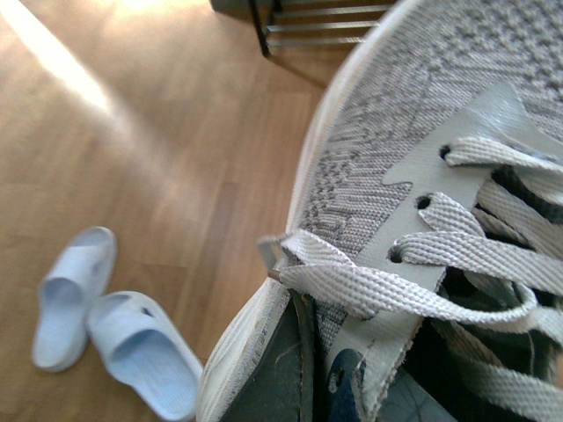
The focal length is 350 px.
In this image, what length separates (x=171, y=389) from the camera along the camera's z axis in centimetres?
47.3

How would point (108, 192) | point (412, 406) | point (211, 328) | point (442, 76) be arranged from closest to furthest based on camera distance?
point (412, 406) < point (442, 76) < point (211, 328) < point (108, 192)

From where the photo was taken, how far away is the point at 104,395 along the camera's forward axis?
20.20 inches

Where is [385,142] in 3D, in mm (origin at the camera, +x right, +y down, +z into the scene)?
(29, -21, 99)

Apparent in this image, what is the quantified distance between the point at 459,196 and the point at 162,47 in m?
1.03

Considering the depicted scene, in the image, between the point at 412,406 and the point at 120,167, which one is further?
the point at 120,167

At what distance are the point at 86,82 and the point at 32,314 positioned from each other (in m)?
0.61

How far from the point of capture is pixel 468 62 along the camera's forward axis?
0.331ft

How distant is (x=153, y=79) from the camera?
86.1cm

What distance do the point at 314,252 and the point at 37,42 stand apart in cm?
134.8

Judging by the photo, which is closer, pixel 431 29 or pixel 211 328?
pixel 431 29

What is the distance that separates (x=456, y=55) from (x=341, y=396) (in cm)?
9.9

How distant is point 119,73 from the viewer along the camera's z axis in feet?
2.96

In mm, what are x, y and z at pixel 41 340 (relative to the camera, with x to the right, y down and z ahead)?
(-380, 197, 551)

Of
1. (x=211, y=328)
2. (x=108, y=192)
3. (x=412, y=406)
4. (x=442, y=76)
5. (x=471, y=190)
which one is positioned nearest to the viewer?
(x=412, y=406)

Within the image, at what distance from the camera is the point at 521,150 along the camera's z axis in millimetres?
79

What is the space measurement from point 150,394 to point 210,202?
318 mm

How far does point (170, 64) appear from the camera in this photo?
884 millimetres

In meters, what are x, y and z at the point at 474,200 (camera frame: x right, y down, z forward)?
(0.042, -0.003, 0.076)

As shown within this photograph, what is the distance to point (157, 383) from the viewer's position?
47.9 centimetres

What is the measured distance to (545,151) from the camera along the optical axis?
3.06 inches

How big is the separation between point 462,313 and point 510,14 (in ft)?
0.31
